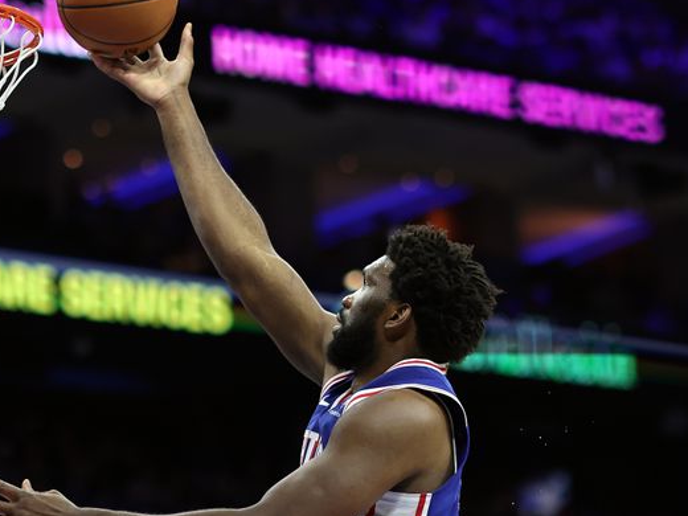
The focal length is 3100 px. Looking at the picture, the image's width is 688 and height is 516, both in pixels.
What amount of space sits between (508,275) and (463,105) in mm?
4555

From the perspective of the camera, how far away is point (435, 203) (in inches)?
1448

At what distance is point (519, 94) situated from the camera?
26707 millimetres

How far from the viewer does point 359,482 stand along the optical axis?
5.51 m

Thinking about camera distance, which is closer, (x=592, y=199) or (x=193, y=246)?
(x=193, y=246)

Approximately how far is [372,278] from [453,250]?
0.60 feet

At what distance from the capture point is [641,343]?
29.4 m

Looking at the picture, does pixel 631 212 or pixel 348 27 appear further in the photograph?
pixel 631 212

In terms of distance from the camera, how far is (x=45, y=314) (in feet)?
75.3

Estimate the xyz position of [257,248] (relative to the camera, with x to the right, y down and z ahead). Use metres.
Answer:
(-0.20, -0.02, 7.09)

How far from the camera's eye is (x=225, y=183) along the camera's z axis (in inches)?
283

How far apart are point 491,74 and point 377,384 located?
20667mm

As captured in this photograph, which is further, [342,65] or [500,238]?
[500,238]

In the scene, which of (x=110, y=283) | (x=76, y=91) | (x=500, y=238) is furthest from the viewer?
(x=500, y=238)

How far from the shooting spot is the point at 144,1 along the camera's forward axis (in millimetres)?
7139

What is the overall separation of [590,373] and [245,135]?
457cm

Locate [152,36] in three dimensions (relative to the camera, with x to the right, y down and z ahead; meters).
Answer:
(-0.45, -0.52, 7.21)

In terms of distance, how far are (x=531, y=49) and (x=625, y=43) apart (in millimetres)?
2388

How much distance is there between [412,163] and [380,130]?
3.11 meters

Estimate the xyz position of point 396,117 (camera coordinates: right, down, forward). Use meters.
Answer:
(0.51, -1.36, 29.97)

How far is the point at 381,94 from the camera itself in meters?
25.5

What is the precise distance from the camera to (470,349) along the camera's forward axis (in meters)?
6.24

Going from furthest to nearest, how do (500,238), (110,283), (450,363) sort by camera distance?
(500,238)
(110,283)
(450,363)
